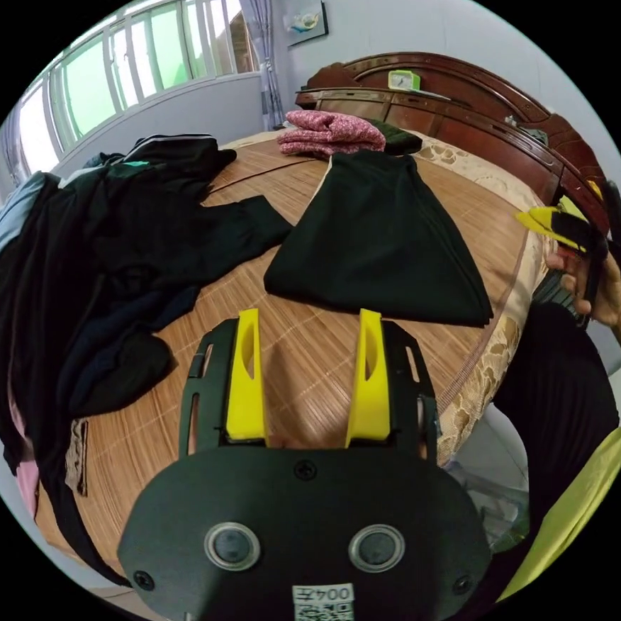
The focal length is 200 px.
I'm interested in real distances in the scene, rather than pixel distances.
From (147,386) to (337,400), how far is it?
296 mm

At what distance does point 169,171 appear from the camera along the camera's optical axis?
1.613ft

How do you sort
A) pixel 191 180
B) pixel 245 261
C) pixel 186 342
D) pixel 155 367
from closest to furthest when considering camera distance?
pixel 155 367 < pixel 186 342 < pixel 245 261 < pixel 191 180

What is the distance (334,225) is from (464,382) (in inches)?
14.82

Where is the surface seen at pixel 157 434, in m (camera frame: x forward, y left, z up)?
(0.206, 0.225, -0.182)

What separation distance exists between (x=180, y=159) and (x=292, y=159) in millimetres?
487

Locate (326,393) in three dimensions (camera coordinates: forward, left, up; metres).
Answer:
(0.241, -0.021, -0.106)

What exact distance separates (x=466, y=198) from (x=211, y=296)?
2.938ft

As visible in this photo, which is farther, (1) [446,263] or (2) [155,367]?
(1) [446,263]

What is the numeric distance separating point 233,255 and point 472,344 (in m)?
0.473

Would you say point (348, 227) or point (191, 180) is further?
point (191, 180)

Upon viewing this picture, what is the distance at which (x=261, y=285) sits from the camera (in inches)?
13.88

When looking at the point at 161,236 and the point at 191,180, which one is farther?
the point at 191,180

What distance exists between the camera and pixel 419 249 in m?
0.354

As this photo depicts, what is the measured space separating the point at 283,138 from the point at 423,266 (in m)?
0.910

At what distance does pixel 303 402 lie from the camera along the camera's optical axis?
238 millimetres

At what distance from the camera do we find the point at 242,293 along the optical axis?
0.347 metres

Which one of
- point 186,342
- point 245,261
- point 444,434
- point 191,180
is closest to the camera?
point 444,434

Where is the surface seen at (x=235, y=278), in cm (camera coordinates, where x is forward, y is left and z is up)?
(37.0, 14.6, 6.4)

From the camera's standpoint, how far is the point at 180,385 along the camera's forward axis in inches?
9.97

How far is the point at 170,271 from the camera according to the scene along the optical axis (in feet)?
1.082

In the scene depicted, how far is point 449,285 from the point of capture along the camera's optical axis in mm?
297

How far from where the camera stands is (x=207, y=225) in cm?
43.8
